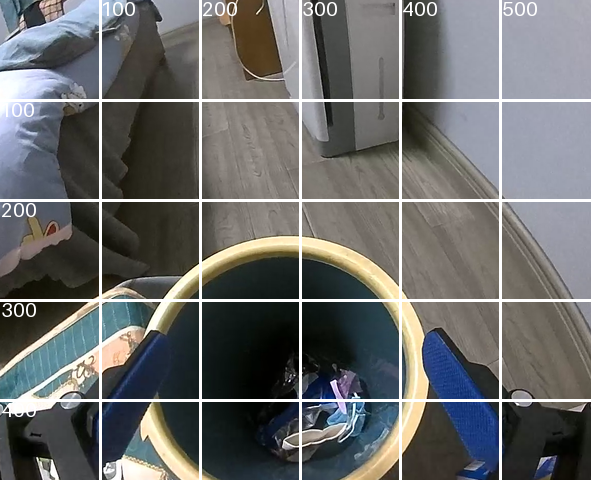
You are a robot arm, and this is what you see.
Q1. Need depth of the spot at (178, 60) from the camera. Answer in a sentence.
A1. It's 64.1 inches away.

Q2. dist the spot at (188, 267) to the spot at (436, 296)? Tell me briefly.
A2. 19.9 inches or so.

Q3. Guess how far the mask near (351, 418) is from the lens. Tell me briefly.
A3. 14.3 inches or so.

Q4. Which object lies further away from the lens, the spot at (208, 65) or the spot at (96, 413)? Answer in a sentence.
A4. My answer is the spot at (208, 65).

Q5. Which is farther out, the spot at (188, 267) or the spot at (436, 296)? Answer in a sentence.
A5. The spot at (188, 267) is the more distant one.

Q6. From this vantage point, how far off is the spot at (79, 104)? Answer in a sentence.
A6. The camera is 17.3 inches from the spot at (79, 104).

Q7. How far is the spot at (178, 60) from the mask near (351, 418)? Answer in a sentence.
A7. The distance is about 79.6 inches.

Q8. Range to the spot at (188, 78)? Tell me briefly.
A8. Looks like 53.5 inches.

